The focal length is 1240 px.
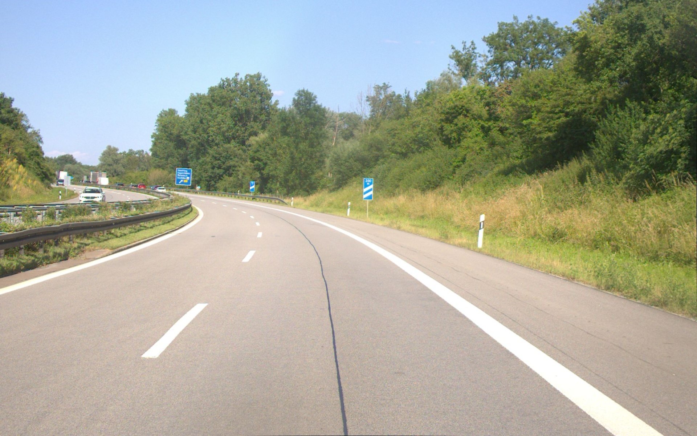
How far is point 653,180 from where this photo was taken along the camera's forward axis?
39833 mm

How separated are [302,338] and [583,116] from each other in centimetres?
4564

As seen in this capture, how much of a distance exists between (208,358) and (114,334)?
8.23 ft

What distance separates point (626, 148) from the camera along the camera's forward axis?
5021 cm

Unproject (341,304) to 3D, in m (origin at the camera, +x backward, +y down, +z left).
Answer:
(-17.74, 1.29, 0.07)

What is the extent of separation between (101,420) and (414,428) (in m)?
2.18

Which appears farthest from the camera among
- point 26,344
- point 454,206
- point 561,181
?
point 454,206

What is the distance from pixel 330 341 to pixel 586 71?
40713 mm

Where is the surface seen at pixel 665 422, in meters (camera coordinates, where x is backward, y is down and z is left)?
(-8.60, 1.43, -2.21)

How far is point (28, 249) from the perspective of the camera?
91.0 feet

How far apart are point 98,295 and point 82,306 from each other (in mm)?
2101

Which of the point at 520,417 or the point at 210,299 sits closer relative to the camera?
the point at 520,417

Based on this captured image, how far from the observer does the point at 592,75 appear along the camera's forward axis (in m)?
53.5

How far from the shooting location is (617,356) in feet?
39.2

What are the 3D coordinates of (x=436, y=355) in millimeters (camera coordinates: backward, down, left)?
(-12002, 1364, -874)

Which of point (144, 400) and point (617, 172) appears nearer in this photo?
point (144, 400)

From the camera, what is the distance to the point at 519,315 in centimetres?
1601

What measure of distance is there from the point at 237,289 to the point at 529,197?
99.0 feet

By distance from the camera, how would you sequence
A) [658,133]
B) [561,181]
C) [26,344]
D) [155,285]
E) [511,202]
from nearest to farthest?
[26,344] → [155,285] → [658,133] → [561,181] → [511,202]

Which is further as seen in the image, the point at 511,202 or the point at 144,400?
the point at 511,202

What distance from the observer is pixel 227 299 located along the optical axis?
18.6 meters

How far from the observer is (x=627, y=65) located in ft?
165

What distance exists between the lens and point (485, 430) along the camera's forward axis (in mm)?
8181
